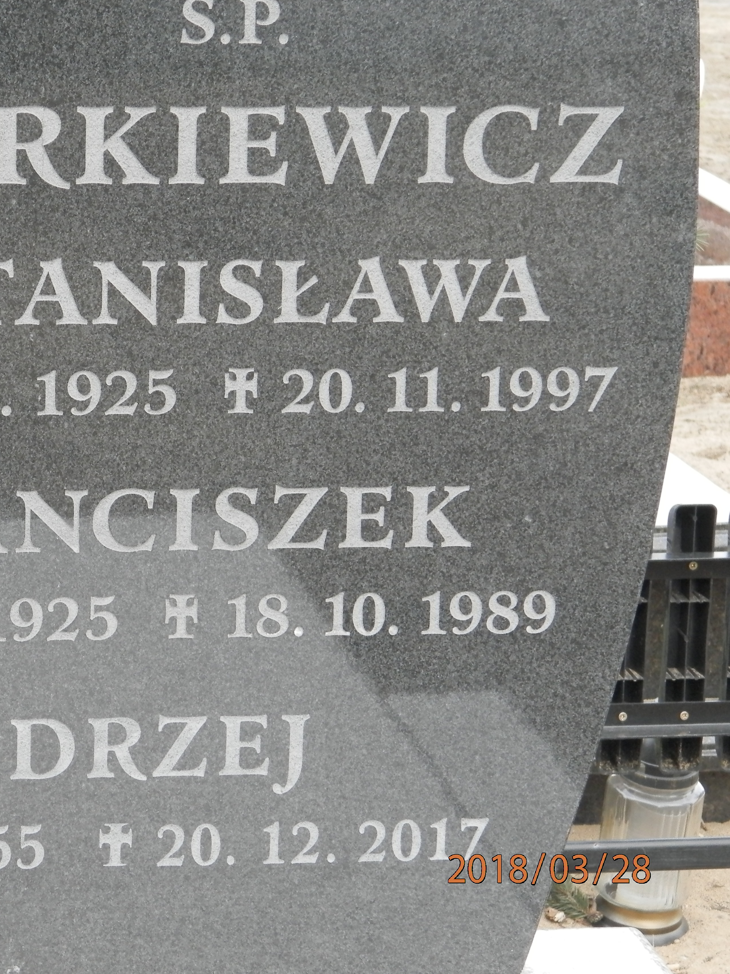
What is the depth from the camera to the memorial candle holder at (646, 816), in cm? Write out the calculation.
Edge pixels: (659, 742), (634, 927)
Physical size across the line of sight: about 18.3 cm
Size in the image = sqrt((659 - 634)^2 + (927 - 742)^2) = 187 px
Focal length: about 4030 px
Depth = focal length * physical size / size in the image = 4030 * 18.3 / 187 = 394.4 cm
